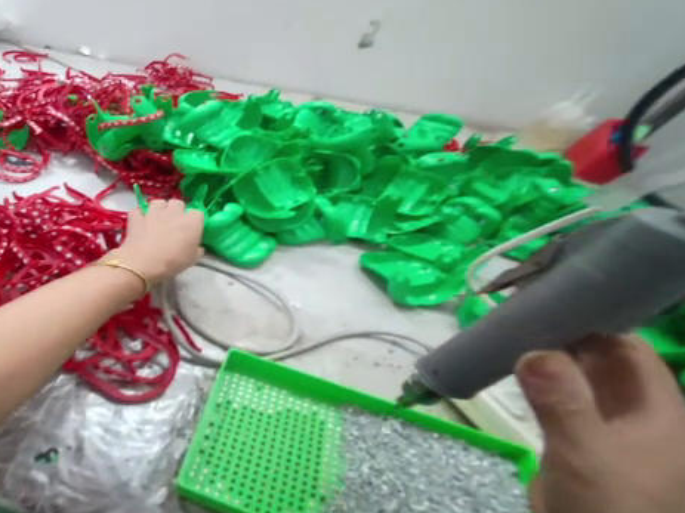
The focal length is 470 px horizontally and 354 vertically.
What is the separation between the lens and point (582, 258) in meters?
0.27

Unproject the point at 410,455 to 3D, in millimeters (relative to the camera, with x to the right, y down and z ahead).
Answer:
(43, 208, 447)

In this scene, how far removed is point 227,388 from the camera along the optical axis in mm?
424

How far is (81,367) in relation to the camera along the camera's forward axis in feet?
1.20

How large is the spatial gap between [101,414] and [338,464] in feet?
0.63

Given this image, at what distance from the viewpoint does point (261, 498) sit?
1.187 ft

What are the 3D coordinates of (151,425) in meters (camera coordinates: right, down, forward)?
(-0.148, 0.187, 0.370)

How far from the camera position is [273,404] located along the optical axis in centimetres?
43.4

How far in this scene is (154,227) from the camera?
41.6 cm

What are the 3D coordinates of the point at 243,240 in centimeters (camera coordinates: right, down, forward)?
(-11.3, -2.3, 58.1)

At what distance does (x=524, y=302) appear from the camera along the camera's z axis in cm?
28.7

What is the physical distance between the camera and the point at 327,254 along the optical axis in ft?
2.21

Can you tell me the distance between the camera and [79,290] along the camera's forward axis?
0.29 m

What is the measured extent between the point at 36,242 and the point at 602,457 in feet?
1.41
